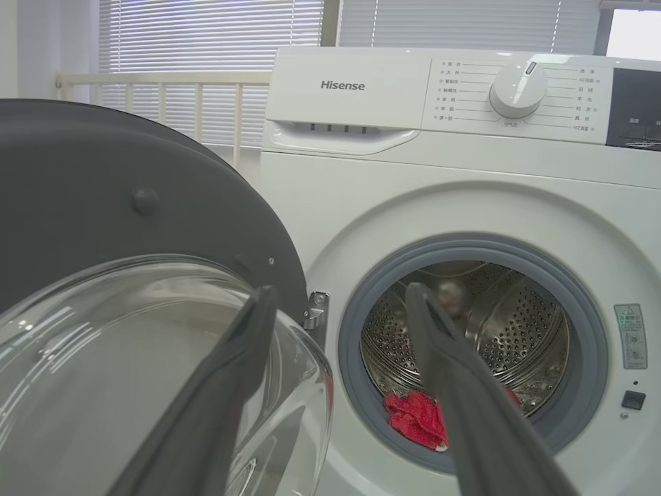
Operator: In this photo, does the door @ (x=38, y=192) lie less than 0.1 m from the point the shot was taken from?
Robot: No.
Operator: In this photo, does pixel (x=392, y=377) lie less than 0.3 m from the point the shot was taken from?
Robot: No.
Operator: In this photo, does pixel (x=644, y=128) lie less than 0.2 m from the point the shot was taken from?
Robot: No.
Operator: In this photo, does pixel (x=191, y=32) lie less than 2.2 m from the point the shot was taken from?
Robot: Yes.
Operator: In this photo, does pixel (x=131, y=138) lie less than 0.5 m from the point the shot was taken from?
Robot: Yes.
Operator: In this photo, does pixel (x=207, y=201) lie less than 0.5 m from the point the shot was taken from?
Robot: Yes.
